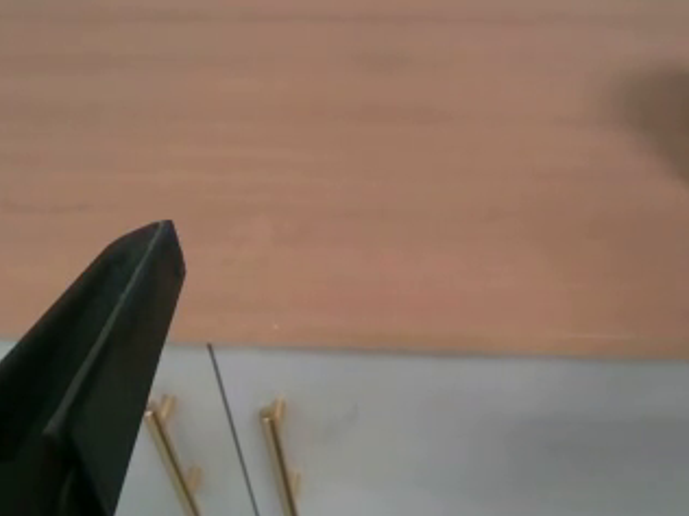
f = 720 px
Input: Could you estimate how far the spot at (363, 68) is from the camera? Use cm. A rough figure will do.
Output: 68
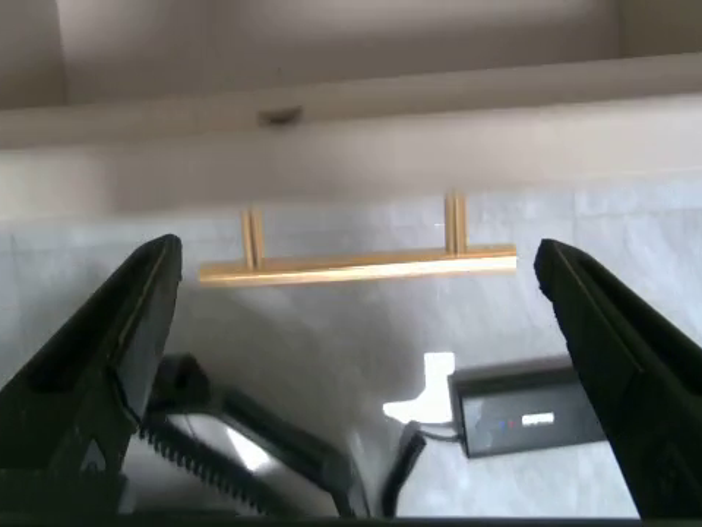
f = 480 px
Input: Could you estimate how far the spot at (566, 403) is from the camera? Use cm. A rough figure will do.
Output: 60
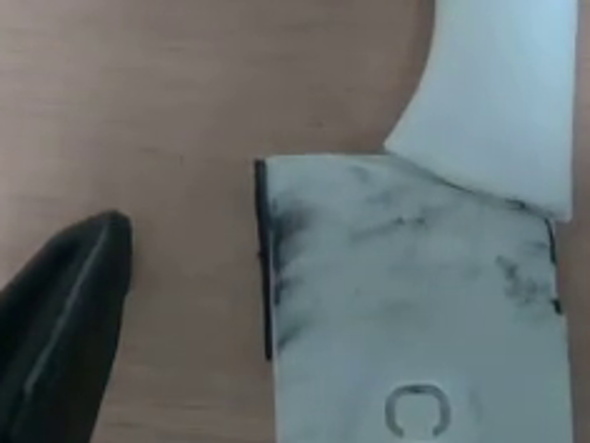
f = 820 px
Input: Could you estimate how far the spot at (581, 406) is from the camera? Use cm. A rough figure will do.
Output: 11
